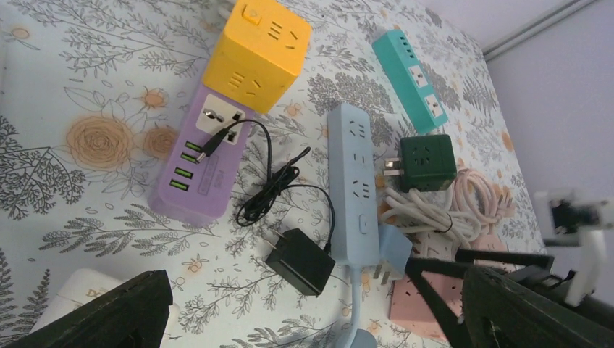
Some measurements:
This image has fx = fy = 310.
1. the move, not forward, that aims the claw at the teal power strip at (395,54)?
11.9 centimetres right, 3.7 centimetres up.
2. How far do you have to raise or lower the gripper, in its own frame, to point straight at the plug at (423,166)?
7.2 centimetres down.
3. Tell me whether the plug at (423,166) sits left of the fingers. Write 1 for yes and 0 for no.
0
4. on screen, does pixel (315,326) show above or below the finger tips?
Below.
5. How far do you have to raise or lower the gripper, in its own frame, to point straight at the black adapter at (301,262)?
10.4 centimetres down.
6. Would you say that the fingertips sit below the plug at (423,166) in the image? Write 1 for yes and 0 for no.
1.
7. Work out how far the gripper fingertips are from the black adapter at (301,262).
16.7 centimetres.
